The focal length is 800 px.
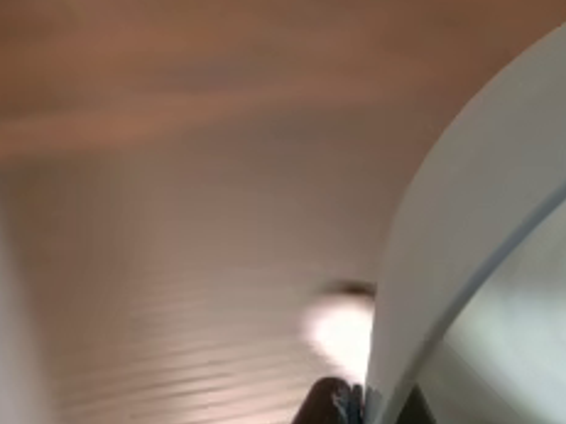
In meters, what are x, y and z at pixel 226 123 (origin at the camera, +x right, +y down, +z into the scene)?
(-0.020, -0.033, 0.293)

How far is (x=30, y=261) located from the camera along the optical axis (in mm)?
315

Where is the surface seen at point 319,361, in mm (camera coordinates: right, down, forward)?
(14, 55, 299)

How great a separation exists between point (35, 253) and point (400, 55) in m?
0.157

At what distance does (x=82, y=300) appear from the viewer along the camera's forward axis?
313 mm

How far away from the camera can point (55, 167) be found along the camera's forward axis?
308 mm

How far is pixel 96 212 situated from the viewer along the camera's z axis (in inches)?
12.09

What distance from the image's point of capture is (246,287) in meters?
0.300

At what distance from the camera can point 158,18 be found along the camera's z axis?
0.292 metres

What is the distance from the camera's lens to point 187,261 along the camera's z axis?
303mm

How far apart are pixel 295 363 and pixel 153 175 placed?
0.287 ft

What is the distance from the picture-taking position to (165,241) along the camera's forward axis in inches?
11.95

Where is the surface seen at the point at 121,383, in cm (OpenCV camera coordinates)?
(-6.0, 6.4, 31.5)

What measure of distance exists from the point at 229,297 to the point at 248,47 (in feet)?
0.303

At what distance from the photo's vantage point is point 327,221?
291 mm

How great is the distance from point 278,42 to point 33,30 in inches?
3.66

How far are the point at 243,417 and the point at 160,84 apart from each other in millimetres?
128

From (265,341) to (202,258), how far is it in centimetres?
3.9
